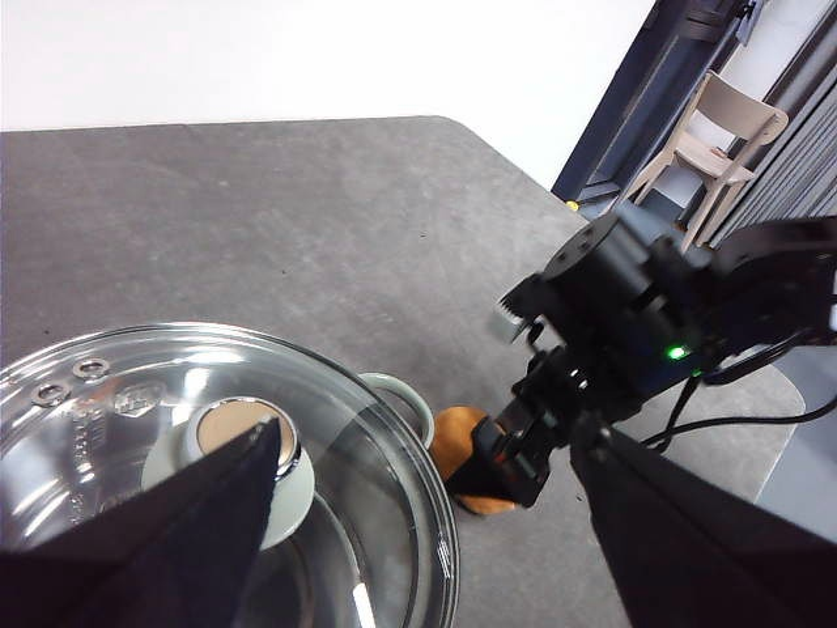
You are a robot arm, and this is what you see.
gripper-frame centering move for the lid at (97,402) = left 0.171 m, down 0.079 m
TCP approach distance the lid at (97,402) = 0.158 m
